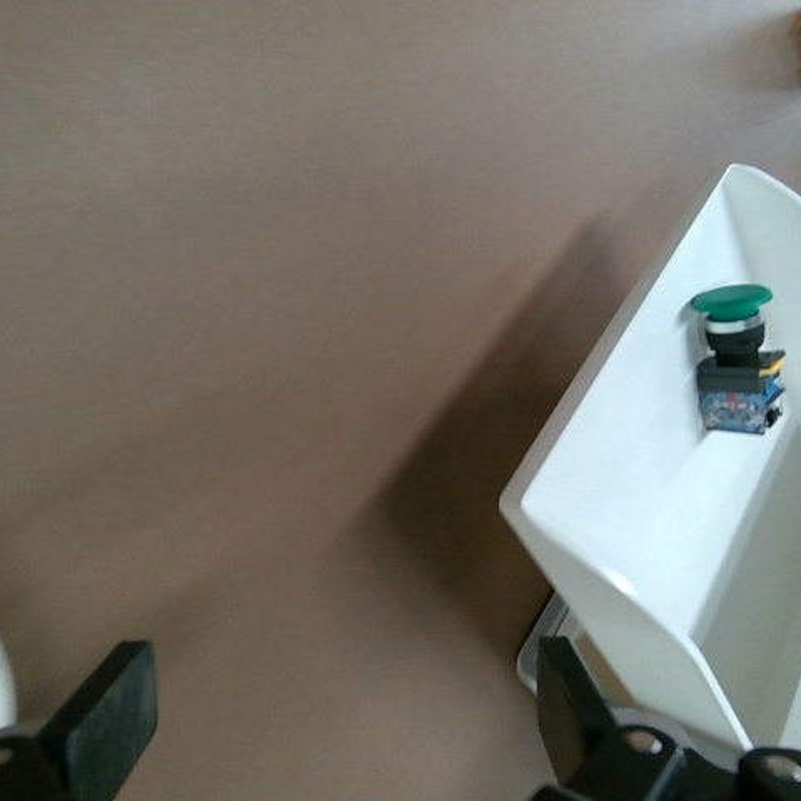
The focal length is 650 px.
Question: Does the green-capped button lie on the left-hand or right-hand side of the gripper?
Answer: Right.

Question: How far forward along the gripper's axis does the green-capped button sit relative to the gripper's fingertips?
Answer: About 0.176 meters.

